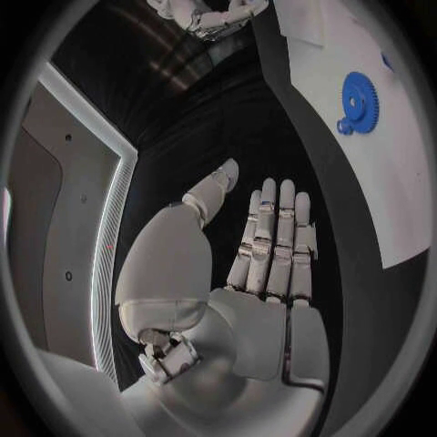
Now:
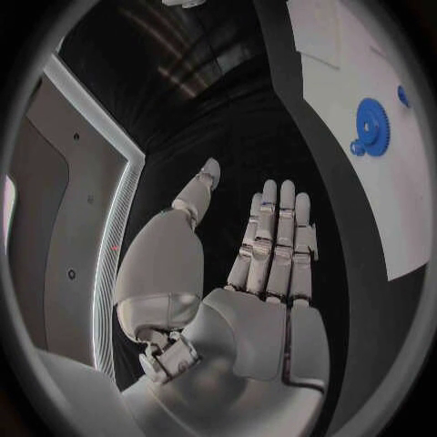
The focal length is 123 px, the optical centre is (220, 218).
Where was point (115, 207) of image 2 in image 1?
[109, 205]
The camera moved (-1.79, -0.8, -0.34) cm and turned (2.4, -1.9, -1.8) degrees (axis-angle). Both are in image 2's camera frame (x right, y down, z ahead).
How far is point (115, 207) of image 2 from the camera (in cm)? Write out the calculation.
In image 1: (109, 205)
Lens distortion: too large to triangulate
Depth by eye ≈ 135.4 cm
